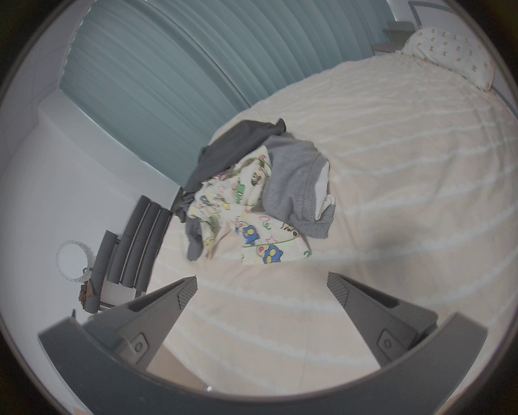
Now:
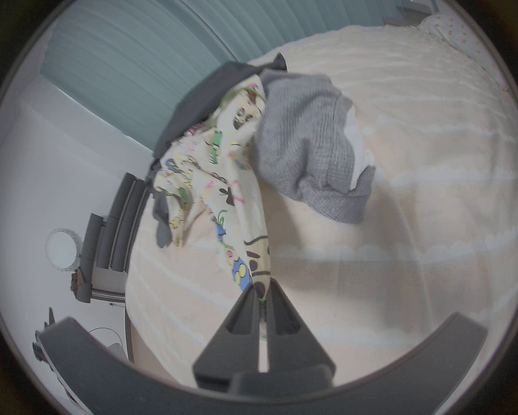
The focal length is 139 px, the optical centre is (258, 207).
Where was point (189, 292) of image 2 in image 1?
[216, 291]
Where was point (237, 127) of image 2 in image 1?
[253, 184]
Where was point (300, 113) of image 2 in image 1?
[288, 180]
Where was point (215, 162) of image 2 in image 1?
[239, 203]
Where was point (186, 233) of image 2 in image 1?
[214, 248]
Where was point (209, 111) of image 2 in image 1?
[231, 163]
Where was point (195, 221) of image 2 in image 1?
[221, 240]
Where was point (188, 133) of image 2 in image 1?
[216, 177]
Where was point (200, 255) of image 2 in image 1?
[226, 264]
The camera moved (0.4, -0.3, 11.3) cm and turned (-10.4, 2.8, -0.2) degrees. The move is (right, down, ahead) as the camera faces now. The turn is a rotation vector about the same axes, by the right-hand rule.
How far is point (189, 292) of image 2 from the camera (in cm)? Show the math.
Match in image 1: (216, 291)
Lens distortion: too large to triangulate
Depth ≈ 19.4 cm
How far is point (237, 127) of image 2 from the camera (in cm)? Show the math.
Match in image 1: (253, 184)
Lens distortion: too large to triangulate
Depth ≈ 15.0 cm
